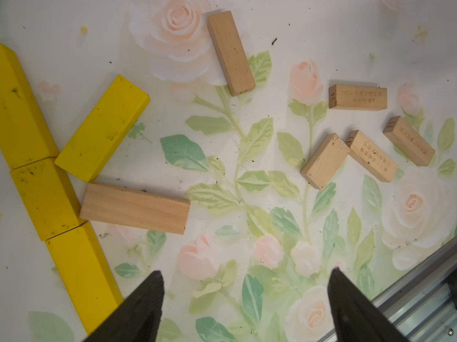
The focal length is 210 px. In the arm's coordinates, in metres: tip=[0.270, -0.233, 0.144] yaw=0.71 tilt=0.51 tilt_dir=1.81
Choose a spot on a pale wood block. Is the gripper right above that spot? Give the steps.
Pale wood block: pixel (118, 205)
Where the gripper would land: (217, 212)
Offset right in the picture ≈ -0.090 m
Offset up in the picture ≈ 0.014 m
Picture right, in the arm's axes = (cos(yaw), sin(yaw)) = (cos(0.71), sin(0.71)) = (0.758, 0.652)
Picture up, in the arm's axes = (-sin(yaw), cos(yaw)) = (-0.652, 0.758)
Move = offset right × picture right + offset up × picture up = -0.090 × (0.758, 0.652) + 0.014 × (-0.652, 0.758) = (-0.077, -0.048) m
New position = tip + move = (0.270, -0.233) + (-0.077, -0.048) = (0.193, -0.281) m
Distance to move = √((-0.077)² + (-0.048)²) = 0.091 m
Lined up (within 0.02 m)? 0.091 ≥ 0.02, so no
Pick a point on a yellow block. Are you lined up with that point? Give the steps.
Yellow block: pixel (88, 151)
Where the gripper would land: (217, 212)
Offset right in the picture ≈ -0.112 m
Offset up in the picture ≈ 0.060 m
Picture right, in the arm's axes = (cos(yaw), sin(yaw)) = (cos(0.71), sin(0.71)) = (0.758, 0.652)
Picture up, in the arm's axes = (-sin(yaw), cos(yaw)) = (-0.652, 0.758)
Move = offset right × picture right + offset up × picture up = -0.112 × (0.758, 0.652) + 0.060 × (-0.652, 0.758) = (-0.124, -0.028) m
New position = tip + move = (0.270, -0.233) + (-0.124, -0.028) = (0.146, -0.261) m
Distance to move = √((-0.124)² + (-0.028)²) = 0.127 m
Lined up (within 0.02 m)? 0.127 ≥ 0.02, so no
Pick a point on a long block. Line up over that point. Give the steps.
Long block: pixel (76, 251)
Where the gripper would land: (217, 212)
Offset right in the picture ≈ -0.122 m
Offset up in the picture ≈ -0.021 m
Picture right, in the arm's axes = (cos(yaw), sin(yaw)) = (cos(0.71), sin(0.71)) = (0.758, 0.652)
Picture up, in the arm's axes = (-sin(yaw), cos(yaw)) = (-0.652, 0.758)
Move = offset right × picture right + offset up × picture up = -0.122 × (0.758, 0.652) + (-0.021) × (-0.652, 0.758) = (-0.079, -0.095) m
New position = tip + move = (0.270, -0.233) + (-0.079, -0.095) = (0.191, -0.328) m
Distance to move = √((-0.079)² + (-0.095)²) = 0.124 m
Lined up to begin with (within 0.02 m)? 0.124 ≥ 0.02, so no
